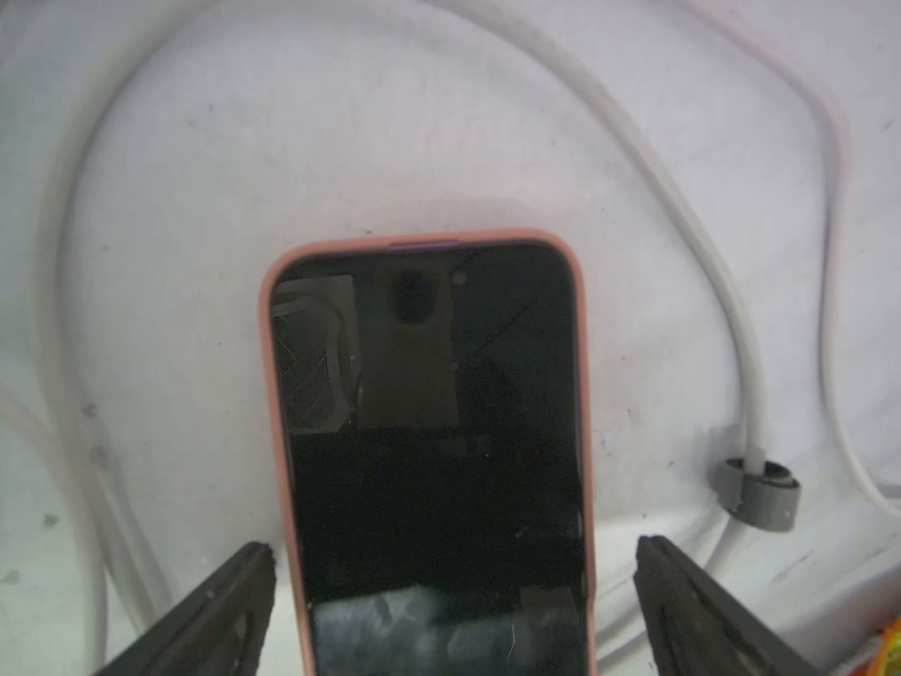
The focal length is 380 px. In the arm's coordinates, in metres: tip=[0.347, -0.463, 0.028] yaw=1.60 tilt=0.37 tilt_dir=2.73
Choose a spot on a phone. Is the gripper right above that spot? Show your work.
Phone: at (390, 536)
Going straight down, the gripper lands at: (437, 552)
Offset right in the image ≈ -0.012 m
Offset up in the image ≈ 0.007 m
Image right, in the arm's axes = (cos(yaw), sin(yaw)) = (cos(1.60), sin(1.60)) = (-0.029, 1.000)
Image up, in the arm's axes = (-sin(yaw), cos(yaw)) = (-1.000, -0.029)
Move = offset right × image right + offset up × image up = -0.012 × (-0.029, 1.000) + 0.007 × (-1.000, -0.029) = (-0.007, -0.012) m
New position = tip + move = (0.347, -0.463) + (-0.007, -0.012) = (0.340, -0.475) m
Length of the move = √((-0.007)² + (-0.012)²) = 0.014 m
Lined up (within 0.02 m)? 0.014 < 0.02, so yes
